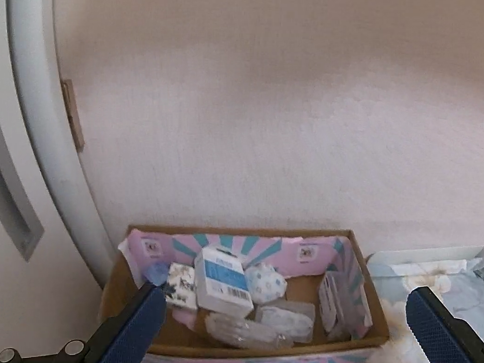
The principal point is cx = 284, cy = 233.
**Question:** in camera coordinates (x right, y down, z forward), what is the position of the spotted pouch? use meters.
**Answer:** (-0.025, 0.081, 0.387)

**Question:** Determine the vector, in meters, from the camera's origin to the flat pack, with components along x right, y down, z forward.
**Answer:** (0.066, 0.113, 0.391)

